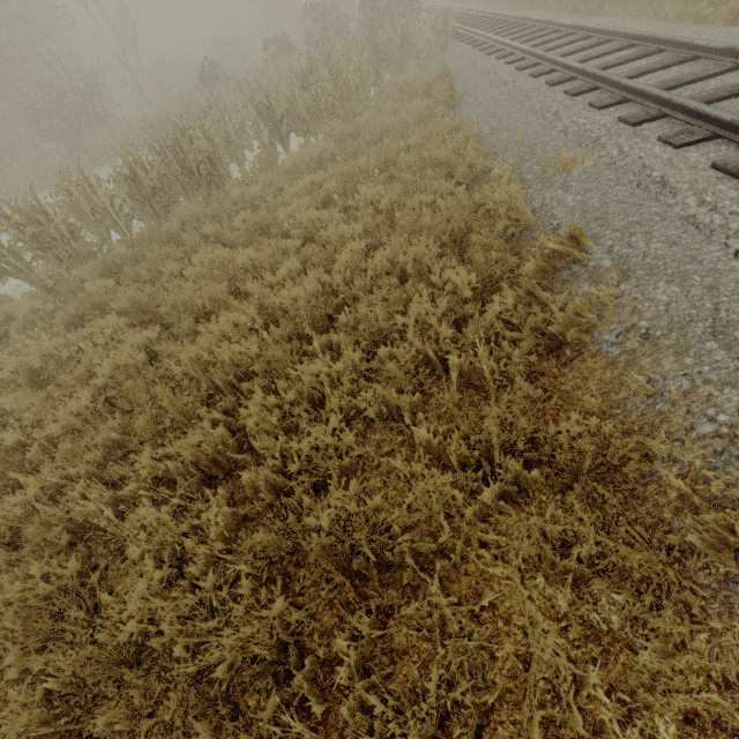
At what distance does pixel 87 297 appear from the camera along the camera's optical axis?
6836mm

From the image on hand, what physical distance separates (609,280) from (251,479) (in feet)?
12.3

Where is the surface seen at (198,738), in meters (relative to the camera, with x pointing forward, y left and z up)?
(1.91, 0.89, -1.91)

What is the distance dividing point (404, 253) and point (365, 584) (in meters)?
4.30

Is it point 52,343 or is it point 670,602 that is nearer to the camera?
point 670,602

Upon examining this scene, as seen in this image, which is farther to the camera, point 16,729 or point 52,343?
point 52,343

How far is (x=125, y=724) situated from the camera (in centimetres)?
240

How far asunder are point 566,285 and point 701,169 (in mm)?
1983

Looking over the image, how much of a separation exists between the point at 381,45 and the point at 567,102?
13.6m

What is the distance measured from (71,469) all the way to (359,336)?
3.40 meters

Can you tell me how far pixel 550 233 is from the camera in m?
4.49

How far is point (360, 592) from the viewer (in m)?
2.69

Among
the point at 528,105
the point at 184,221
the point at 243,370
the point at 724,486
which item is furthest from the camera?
the point at 184,221

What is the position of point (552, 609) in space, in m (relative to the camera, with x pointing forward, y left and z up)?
(2.33, -1.15, -1.51)

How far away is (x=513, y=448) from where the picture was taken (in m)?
2.88

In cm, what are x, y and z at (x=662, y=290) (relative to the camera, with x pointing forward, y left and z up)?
(321, -254, 69)

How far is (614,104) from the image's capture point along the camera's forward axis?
5.80 m

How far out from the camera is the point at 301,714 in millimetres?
2309

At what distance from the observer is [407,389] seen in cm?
357

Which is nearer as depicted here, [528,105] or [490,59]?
[528,105]

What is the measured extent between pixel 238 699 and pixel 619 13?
58.4 ft

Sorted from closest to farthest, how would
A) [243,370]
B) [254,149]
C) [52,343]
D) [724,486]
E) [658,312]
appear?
[724,486]
[658,312]
[243,370]
[52,343]
[254,149]

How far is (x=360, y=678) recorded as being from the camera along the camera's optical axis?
231cm
